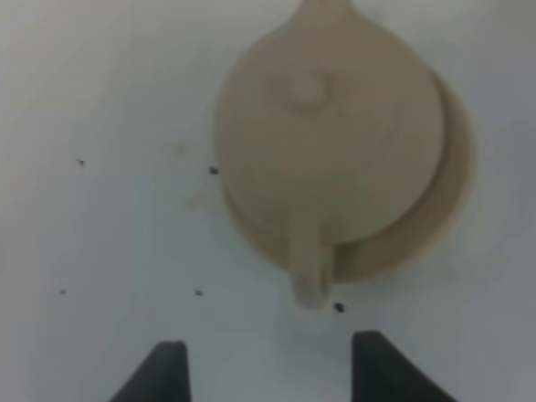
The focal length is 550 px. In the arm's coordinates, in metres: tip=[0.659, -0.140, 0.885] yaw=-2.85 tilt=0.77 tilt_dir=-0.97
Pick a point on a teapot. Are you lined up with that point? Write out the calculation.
Teapot: at (331, 137)
Going straight down, the gripper lands at: (325, 384)
Offset right in the image ≈ 0.013 m
Offset up in the image ≈ 0.084 m
Image right, in the arm's axes = (cos(yaw), sin(yaw)) = (cos(-2.85), sin(-2.85)) = (-0.958, -0.287)
Image up, in the arm's axes = (-sin(yaw), cos(yaw)) = (0.287, -0.958)
Move = offset right × image right + offset up × image up = 0.013 × (-0.958, -0.287) + 0.084 × (0.287, -0.958) = (0.012, -0.084) m
Target = tip + move = (0.659, -0.140) + (0.012, -0.084) = (0.671, -0.224) m
Length of the move = √(0.012² + (-0.084)²) = 0.085 m
Lined up (within 0.02 m)? 0.085 ≥ 0.02, so no
